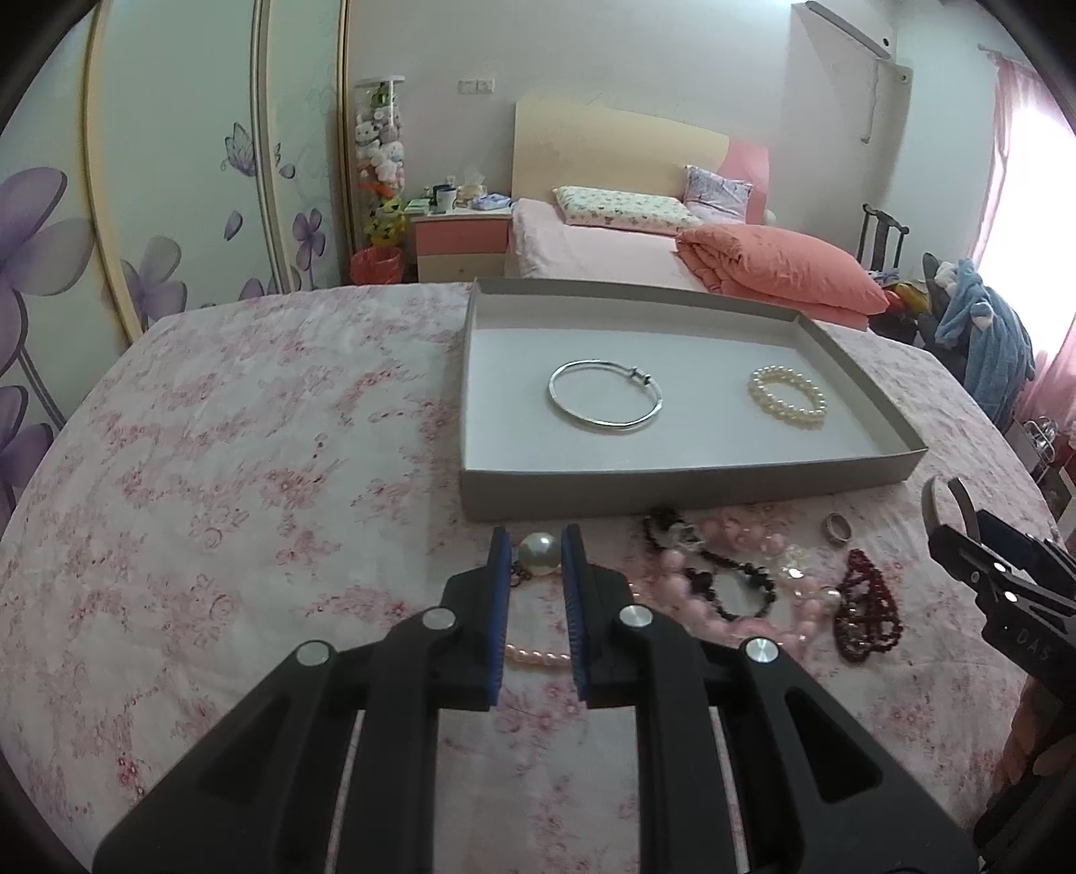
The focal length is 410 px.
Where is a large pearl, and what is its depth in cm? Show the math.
Position in the image: (539, 550)
Edges: (539, 532), (539, 575)
Size in pixels = 575 − 532 = 43 px
Physical size ≈ 1.4 cm
Distance = focal length × physical size / size in pixels = 410 × 1.4 / 43 = 13.3 cm
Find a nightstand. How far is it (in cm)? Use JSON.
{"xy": [461, 244], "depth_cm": 175.9}
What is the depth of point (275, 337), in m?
0.301
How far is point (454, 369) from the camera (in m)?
0.276
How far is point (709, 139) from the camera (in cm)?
167.1
